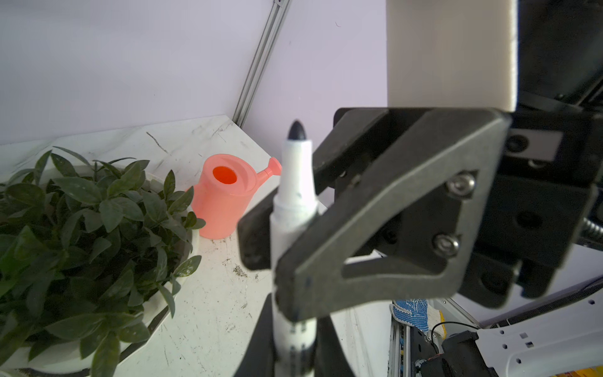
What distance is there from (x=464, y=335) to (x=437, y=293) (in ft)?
1.380

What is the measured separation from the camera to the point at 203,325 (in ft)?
0.985

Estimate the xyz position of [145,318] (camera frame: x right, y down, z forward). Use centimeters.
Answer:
(-11.5, 9.5, 16.2)

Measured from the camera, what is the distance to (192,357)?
272mm

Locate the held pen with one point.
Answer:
(295, 202)

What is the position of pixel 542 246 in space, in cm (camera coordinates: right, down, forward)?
(8.4, 1.9, 7.2)

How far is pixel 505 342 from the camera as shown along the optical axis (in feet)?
1.032

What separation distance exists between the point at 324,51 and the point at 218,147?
0.376 m

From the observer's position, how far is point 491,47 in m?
0.075

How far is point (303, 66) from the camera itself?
609 mm

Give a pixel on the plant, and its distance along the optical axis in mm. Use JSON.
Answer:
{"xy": [82, 228], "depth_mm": 145}

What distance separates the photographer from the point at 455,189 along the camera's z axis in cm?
7.0

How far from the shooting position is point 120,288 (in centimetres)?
14.1

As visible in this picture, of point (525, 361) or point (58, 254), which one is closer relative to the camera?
point (58, 254)

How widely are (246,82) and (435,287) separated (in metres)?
0.724

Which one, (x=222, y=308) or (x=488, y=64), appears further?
(x=222, y=308)

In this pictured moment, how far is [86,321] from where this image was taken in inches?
4.72

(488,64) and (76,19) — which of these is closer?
(488,64)

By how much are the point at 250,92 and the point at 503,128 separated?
2.341 feet
